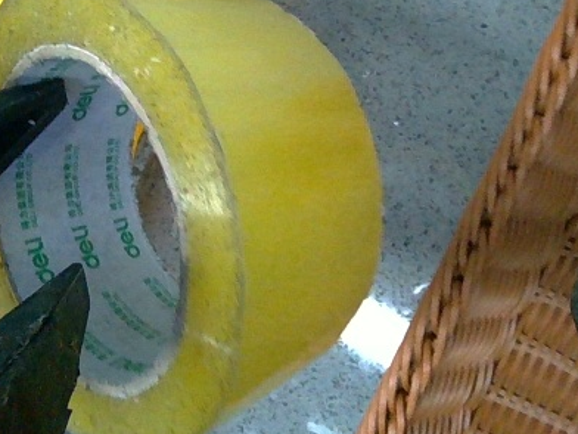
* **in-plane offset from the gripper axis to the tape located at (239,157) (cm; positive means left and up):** 1.3, 1.6
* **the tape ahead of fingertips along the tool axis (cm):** 1.4
